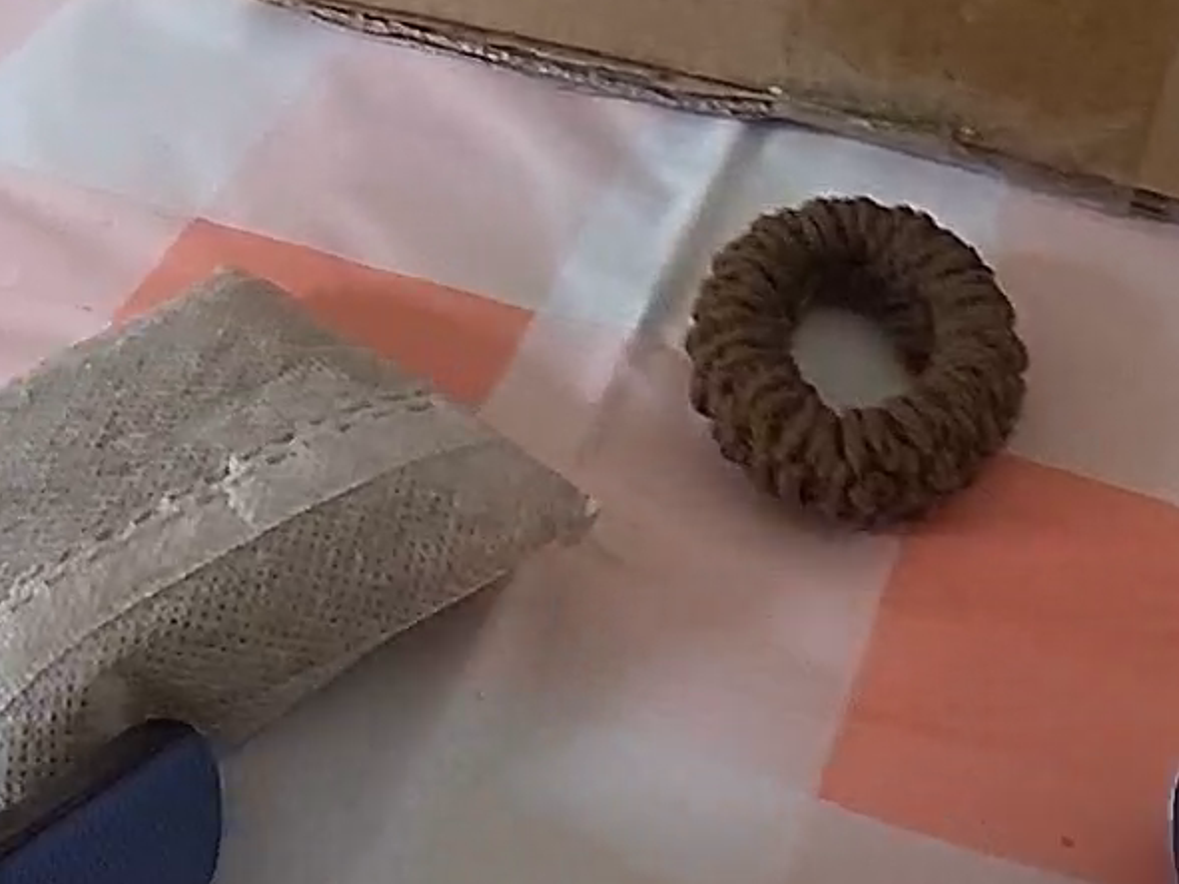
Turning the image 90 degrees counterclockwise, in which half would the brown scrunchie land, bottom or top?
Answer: top
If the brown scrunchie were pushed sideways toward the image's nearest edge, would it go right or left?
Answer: right
